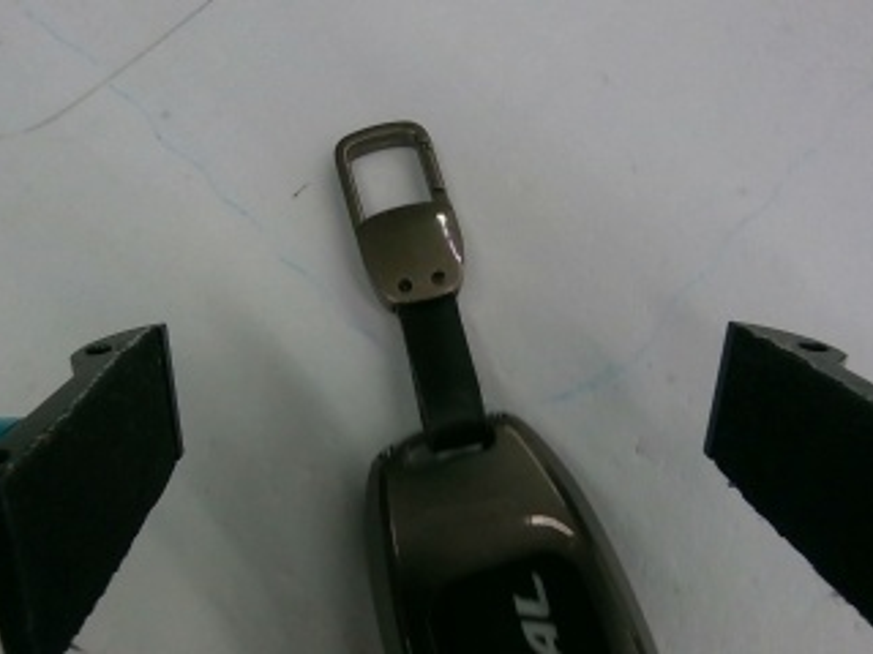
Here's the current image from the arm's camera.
Is the bronze-grey metal clasp too wide for the fingers, given they open to 8.7 mm? Write 1 for yes and 0 for no. 1
Image-space vertical direction needed to move the car key fob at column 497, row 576 onto the bronze-grey metal clasp: up or down? Up
